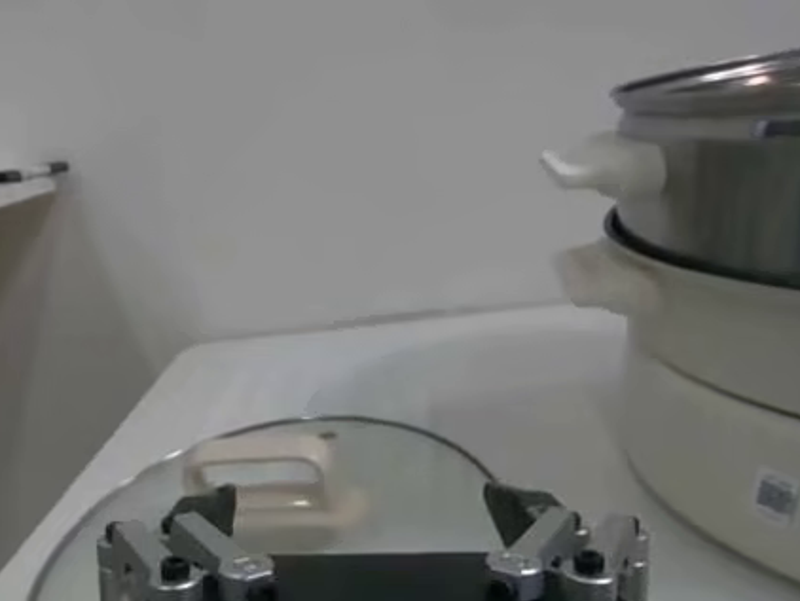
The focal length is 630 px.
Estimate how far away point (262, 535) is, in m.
0.352
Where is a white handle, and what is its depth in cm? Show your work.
Location: (613, 165)
Opposite edges: (543, 165), (664, 165)
Size in pixels = 664 - 543 = 121 px
Physical size ≈ 5.8 cm
Depth = focal length · physical size / size in pixels = 630 · 5.8 / 121 = 30.2 cm
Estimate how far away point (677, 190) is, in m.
0.272
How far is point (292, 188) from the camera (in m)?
0.645
